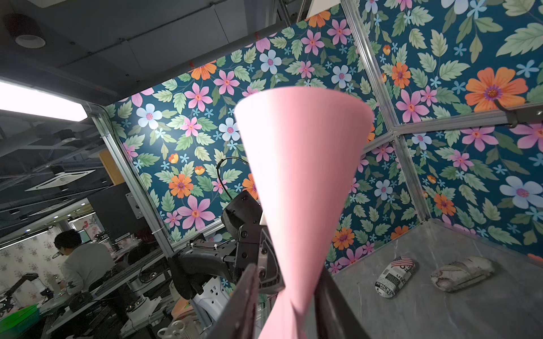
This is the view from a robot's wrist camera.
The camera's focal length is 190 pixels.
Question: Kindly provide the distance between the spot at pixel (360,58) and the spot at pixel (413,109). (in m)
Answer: Approx. 0.293 m.

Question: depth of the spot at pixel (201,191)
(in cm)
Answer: Approx. 75.7 cm.

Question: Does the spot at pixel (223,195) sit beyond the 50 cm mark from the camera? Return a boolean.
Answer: True

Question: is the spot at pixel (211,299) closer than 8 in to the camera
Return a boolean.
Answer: False

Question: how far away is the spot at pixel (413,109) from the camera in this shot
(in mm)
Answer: Approx. 711 mm.

